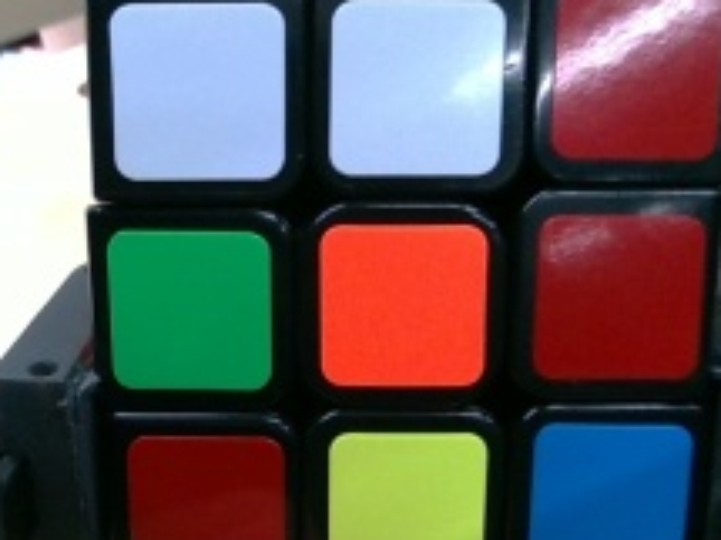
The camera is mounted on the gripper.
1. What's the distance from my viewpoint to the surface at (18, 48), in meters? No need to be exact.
Maybe 1.97 meters.
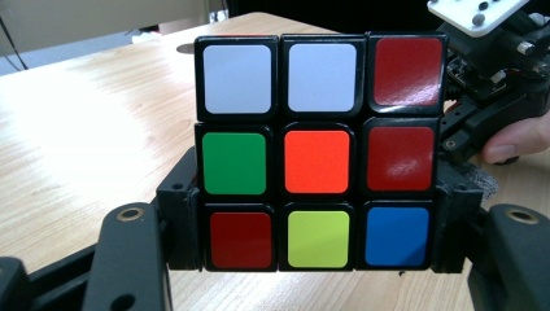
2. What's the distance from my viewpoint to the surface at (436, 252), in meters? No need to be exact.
Maybe 0.08 meters.
